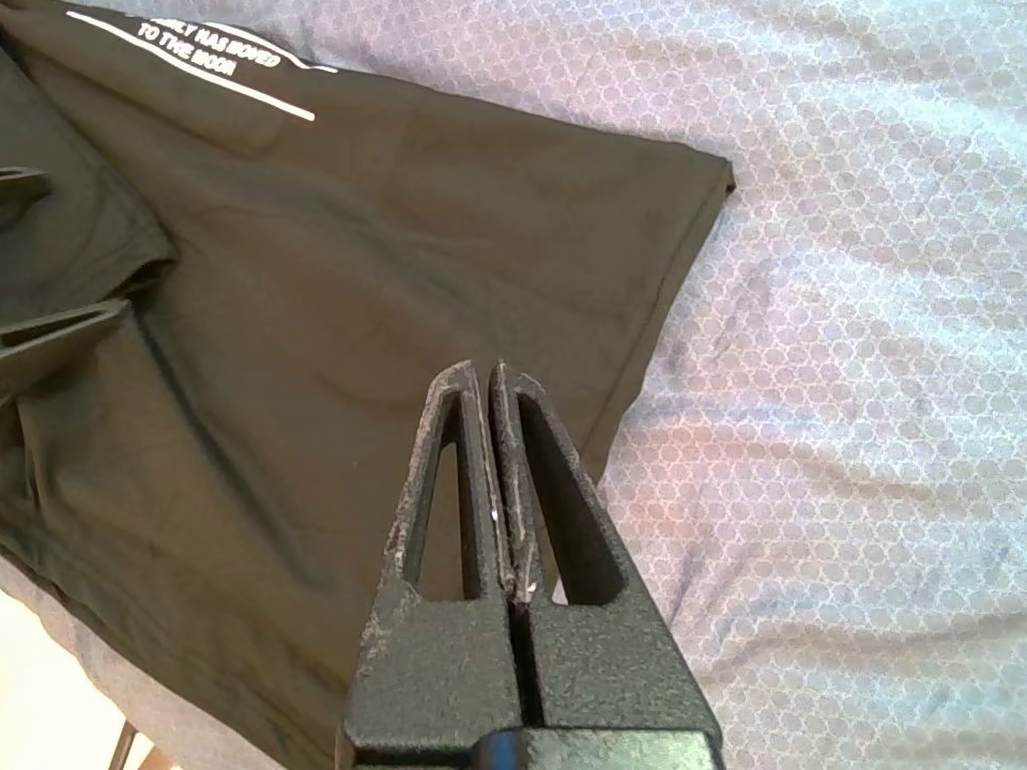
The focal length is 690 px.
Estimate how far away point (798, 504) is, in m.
0.253
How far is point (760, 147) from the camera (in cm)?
26.7
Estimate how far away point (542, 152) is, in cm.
28.8
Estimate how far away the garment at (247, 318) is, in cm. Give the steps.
Physical size ≈ 31.0 cm
Opposite edges: (154, 675), (314, 65)
Apparent size = sqrt((314 - 154)^2 + (675 - 65)^2) = 631 px
Depth = focal length * physical size / apparent size = 690 * 31.0 / 631 = 33.9 cm
